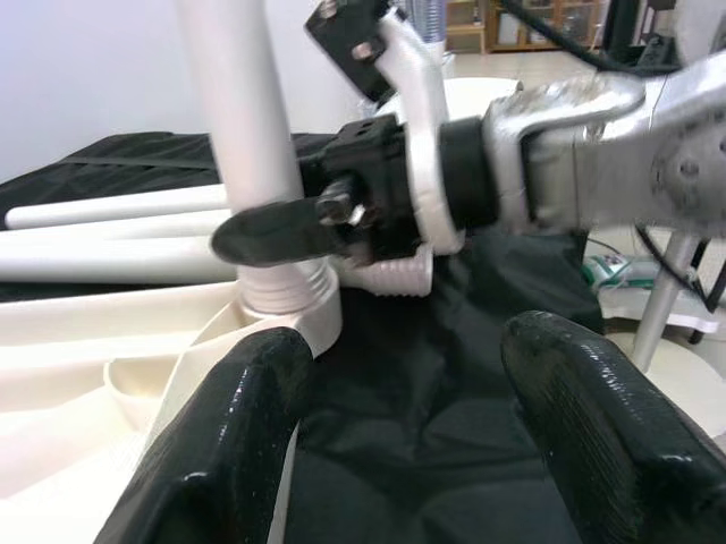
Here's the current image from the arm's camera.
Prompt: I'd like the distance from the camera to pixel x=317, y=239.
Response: 18.9 cm.

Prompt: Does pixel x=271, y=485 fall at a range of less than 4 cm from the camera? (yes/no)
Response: No.

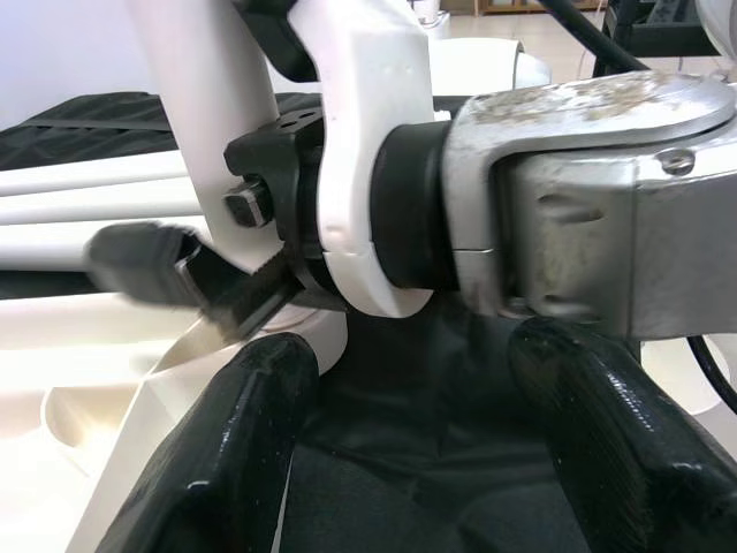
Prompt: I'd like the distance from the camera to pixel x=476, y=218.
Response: 9.5 cm.

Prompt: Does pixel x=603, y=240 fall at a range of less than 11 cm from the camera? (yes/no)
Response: Yes.

